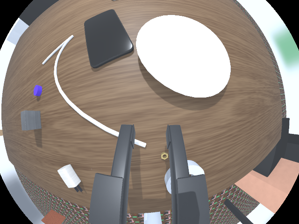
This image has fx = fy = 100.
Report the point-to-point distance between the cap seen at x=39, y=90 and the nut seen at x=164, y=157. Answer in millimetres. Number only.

290

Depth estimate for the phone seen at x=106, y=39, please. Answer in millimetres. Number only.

130

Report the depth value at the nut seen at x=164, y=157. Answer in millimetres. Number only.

136

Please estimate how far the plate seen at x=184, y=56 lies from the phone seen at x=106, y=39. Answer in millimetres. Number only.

136

